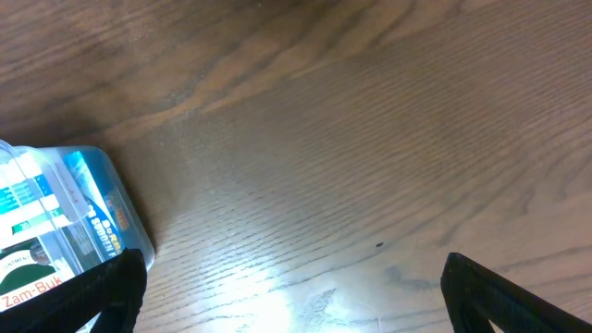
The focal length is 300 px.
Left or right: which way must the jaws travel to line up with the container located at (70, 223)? Left.
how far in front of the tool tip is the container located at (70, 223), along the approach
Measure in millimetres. Approximately 88 millimetres.
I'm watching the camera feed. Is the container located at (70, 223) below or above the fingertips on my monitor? Above.
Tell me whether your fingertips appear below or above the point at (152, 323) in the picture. Above.
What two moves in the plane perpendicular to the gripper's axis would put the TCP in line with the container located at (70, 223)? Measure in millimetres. Left by 146 millimetres, then down by 44 millimetres.
